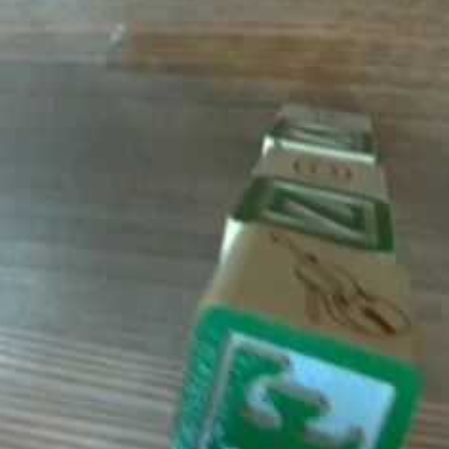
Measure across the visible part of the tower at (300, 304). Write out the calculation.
Physical size: about 3.0 cm
Edge pixels: (207, 287), (416, 327)
Size in the image = sqrt((416 - 207)^2 + (327 - 287)^2) = 213 px
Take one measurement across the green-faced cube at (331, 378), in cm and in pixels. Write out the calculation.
Physical size: about 3.0 cm
Edge pixels: (192, 344), (416, 400)
Size in the image = sqrt((416 - 192)^2 + (400 - 344)^2) = 231 px
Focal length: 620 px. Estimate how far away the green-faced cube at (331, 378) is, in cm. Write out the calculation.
Depth = focal length * physical size / size in the image = 620 * 3.0 / 231 = 8.1 cm
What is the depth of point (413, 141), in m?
0.219
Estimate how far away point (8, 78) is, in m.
0.251
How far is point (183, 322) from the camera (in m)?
0.259
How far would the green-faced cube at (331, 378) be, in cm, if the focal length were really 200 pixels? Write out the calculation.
Depth = focal length * physical size / size in the image = 200 * 3.0 / 231 = 2.6 cm
